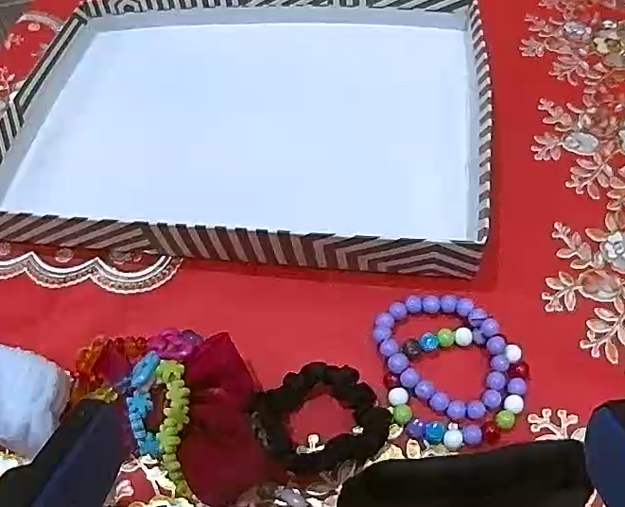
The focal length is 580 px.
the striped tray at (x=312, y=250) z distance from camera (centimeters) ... 30.1
